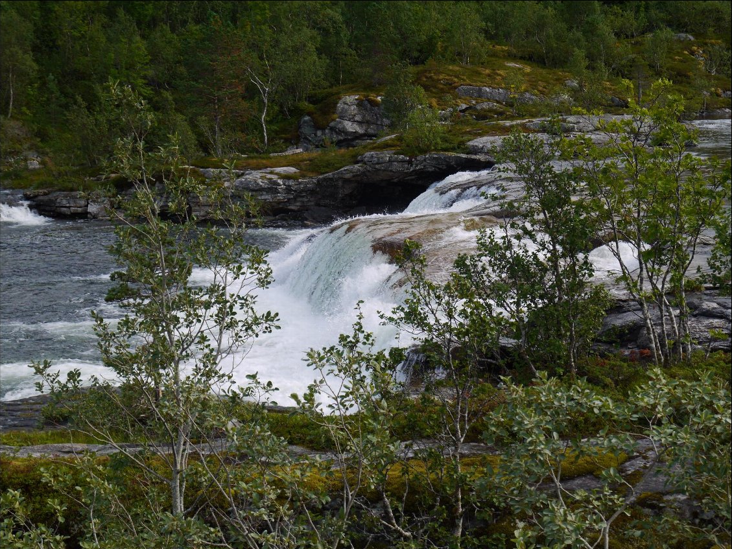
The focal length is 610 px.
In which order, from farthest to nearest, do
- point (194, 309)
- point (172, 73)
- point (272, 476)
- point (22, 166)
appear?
point (172, 73) > point (22, 166) > point (194, 309) > point (272, 476)

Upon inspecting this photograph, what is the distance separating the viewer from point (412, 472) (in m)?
6.93

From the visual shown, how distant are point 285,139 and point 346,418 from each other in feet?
184

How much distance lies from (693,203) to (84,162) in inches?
2184

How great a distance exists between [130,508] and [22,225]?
39499mm

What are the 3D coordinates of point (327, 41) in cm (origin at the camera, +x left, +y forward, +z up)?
(490, 7693, 2939)

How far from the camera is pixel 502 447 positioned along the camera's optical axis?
7.27m

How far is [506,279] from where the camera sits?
10.0 metres

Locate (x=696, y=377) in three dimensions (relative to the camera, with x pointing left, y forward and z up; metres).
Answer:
(-4.94, 9.13, -1.54)

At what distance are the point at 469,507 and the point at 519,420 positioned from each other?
3247 millimetres

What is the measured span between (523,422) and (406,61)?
197 ft

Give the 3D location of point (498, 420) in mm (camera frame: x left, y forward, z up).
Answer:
(-1034, 4754, -1135)

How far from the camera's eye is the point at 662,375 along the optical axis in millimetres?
4489

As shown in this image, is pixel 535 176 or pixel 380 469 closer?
pixel 380 469

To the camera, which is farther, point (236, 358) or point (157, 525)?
point (236, 358)

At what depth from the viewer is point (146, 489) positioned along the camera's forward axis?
312 inches

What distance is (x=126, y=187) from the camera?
44.1 meters

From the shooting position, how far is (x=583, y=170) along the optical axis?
9799mm

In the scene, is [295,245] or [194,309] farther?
[295,245]

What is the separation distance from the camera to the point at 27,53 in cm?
7567

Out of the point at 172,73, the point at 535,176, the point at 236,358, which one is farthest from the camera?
the point at 172,73

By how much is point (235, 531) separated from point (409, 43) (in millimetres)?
74967

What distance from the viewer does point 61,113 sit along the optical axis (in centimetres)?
7104
